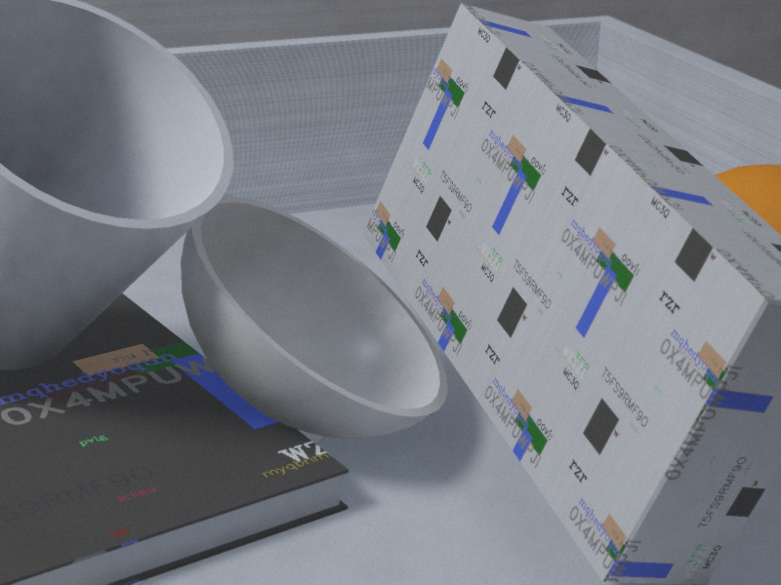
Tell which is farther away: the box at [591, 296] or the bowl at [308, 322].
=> The bowl is further away.
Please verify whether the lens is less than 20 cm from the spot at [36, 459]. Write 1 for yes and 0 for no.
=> 0
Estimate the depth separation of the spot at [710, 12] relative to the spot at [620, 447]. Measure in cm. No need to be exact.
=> Estimated 67 cm.
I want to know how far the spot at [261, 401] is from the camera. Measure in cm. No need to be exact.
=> Roughly 40 cm.
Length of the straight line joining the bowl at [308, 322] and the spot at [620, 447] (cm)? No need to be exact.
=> It comes to 14 cm.
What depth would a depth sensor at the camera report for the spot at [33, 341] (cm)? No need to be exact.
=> About 41 cm.
